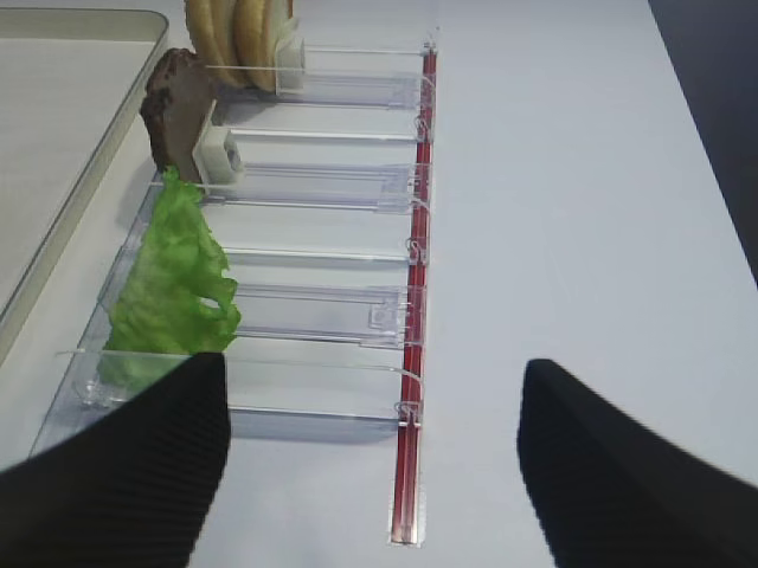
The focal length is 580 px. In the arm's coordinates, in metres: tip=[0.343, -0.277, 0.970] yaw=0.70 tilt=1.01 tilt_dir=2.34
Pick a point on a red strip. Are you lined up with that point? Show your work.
Red strip: at (411, 355)
Where the gripper would land if lowered vertically: (421, 548)
Gap right in the image ≈ -0.001 m
Gap up in the image ≈ 0.097 m
Image right, in the arm's axes = (cos(yaw), sin(yaw)) = (cos(0.70), sin(0.70)) = (0.765, 0.644)
Image up, in the arm's axes = (-sin(yaw), cos(yaw)) = (-0.644, 0.765)
Move = gap right × image right + gap up × image up = -0.001 × (0.765, 0.644) + 0.097 × (-0.644, 0.765) = (-0.063, 0.074) m
New position = tip + move = (0.343, -0.277) + (-0.063, 0.074) = (0.280, -0.203) m
Distance to move = √((-0.063)² + 0.074²) = 0.097 m
Lined up (within 0.02 m)? 0.097 ≥ 0.02, so no
